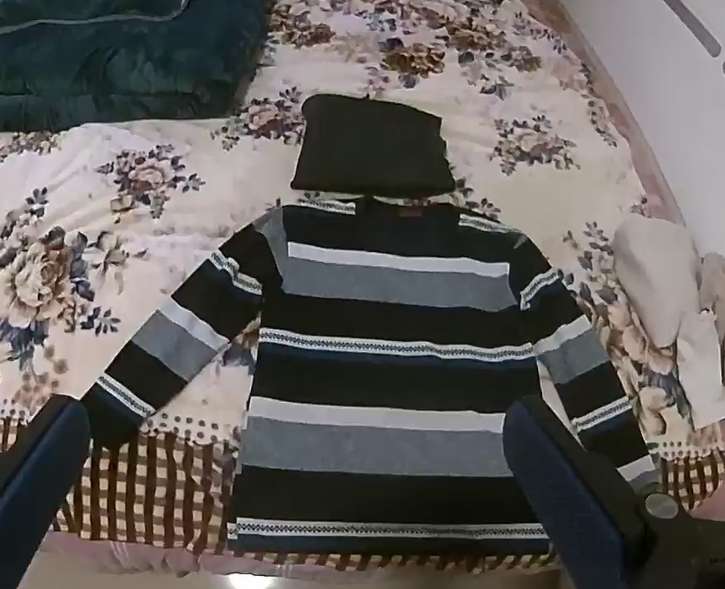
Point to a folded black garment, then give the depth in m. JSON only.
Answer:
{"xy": [372, 150], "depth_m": 0.885}

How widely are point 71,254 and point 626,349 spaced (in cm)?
95.8

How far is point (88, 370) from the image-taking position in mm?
650

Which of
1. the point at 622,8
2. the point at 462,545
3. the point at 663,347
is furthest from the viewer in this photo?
the point at 622,8

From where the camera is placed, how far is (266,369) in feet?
2.23

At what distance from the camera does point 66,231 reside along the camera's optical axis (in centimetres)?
77.0

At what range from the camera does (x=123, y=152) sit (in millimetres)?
877

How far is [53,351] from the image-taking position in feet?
2.16

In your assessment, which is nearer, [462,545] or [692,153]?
[462,545]

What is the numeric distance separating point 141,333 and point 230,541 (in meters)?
0.33

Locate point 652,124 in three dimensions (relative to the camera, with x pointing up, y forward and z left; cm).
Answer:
(38.9, 102.7, -72.6)

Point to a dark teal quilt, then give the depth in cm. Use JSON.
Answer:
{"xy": [109, 39], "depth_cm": 87.1}

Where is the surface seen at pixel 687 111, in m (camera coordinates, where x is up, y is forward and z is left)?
(0.384, 0.909, -0.759)

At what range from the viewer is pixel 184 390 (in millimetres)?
656

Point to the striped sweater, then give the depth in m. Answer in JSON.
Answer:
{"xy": [389, 376], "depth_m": 0.697}

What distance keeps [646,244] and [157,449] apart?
862 mm

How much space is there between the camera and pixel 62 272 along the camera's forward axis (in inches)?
28.68

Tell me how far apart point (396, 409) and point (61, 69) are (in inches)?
38.04

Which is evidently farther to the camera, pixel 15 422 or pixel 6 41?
pixel 6 41

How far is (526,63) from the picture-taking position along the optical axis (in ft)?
3.62

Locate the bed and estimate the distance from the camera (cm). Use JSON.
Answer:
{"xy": [93, 220], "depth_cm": 78.7}
